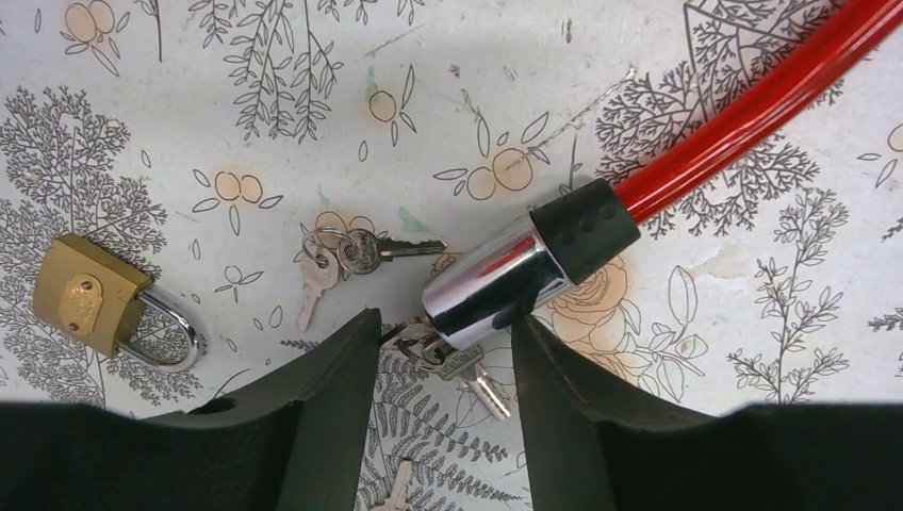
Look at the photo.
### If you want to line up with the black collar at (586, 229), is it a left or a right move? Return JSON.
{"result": "right"}

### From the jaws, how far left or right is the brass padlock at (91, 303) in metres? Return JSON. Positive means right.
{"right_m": -0.123}

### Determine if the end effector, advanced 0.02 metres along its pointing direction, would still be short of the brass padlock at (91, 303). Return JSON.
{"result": false}

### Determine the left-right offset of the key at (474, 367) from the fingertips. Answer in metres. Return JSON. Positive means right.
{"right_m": 0.009}

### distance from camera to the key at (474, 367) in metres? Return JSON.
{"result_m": 0.159}

